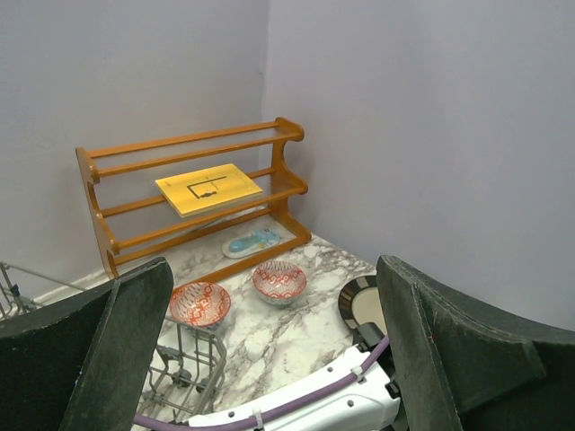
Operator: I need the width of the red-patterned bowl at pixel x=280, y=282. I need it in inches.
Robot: 4.6 inches.
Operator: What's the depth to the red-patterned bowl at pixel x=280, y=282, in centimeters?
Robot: 82.9 centimeters.
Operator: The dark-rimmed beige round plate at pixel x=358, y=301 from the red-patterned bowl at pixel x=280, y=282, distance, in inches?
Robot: 7.2 inches.
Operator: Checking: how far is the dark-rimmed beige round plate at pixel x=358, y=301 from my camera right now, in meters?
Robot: 0.811 meters.
